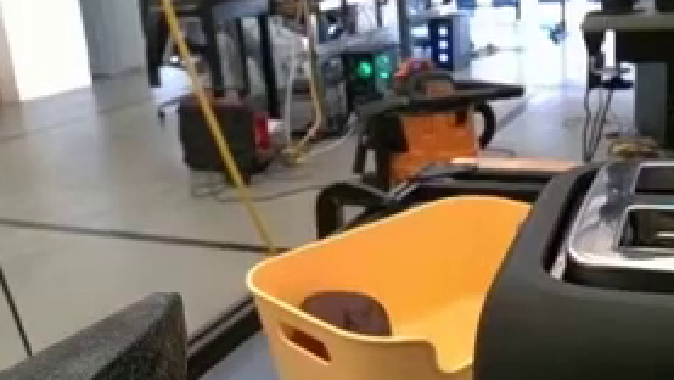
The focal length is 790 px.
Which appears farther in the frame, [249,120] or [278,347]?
[249,120]

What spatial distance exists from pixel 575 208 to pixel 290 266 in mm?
279

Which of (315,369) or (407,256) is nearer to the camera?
(315,369)

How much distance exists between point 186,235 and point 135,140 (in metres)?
1.928

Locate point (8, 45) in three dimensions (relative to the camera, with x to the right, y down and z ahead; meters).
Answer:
(-2.314, -1.025, 5.724)

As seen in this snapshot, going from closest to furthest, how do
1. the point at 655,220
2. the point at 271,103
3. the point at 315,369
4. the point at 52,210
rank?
the point at 655,220
the point at 315,369
the point at 52,210
the point at 271,103

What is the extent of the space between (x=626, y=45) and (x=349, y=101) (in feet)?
12.923

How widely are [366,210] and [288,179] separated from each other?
3.291 metres

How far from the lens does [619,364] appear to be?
16.7 cm

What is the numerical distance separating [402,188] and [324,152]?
366.6cm

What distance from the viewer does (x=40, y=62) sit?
585.5 centimetres

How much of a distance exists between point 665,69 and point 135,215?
2920mm

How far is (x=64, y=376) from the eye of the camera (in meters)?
0.079

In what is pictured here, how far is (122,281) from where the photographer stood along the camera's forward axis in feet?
9.541

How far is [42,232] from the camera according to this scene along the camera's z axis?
354.6 centimetres

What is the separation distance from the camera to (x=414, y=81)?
138.53 inches

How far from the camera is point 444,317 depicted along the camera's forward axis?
55.1 cm

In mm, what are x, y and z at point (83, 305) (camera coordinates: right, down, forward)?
(-860, 396, 2750)

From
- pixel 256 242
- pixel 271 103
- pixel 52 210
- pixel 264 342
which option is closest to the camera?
pixel 264 342

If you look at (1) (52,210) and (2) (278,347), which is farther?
(1) (52,210)

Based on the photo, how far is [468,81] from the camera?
12.082 feet

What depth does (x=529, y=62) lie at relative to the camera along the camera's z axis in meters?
4.730

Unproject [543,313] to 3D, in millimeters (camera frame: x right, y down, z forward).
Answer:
(48, 28, 179)
